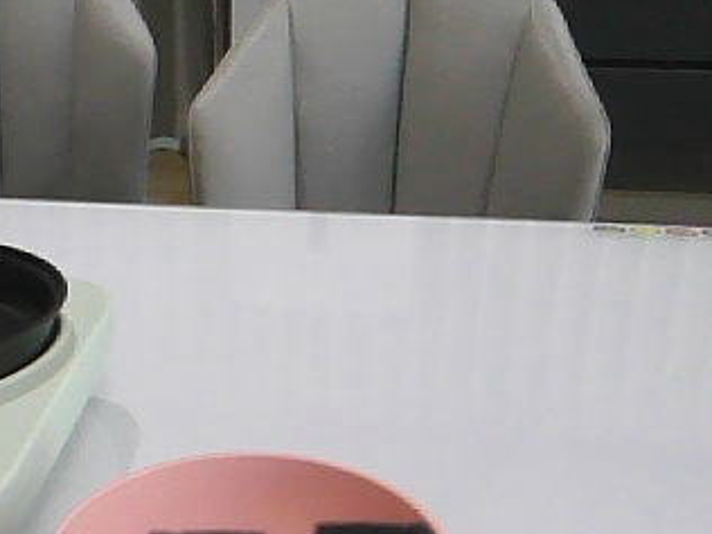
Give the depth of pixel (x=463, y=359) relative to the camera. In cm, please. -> 65.2 cm
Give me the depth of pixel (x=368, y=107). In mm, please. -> 1343 mm
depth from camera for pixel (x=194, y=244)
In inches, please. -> 32.5 in
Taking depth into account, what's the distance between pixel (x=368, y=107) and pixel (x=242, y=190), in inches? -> 7.3 in
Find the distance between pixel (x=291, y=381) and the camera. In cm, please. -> 61.0 cm
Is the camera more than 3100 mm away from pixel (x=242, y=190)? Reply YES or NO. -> NO
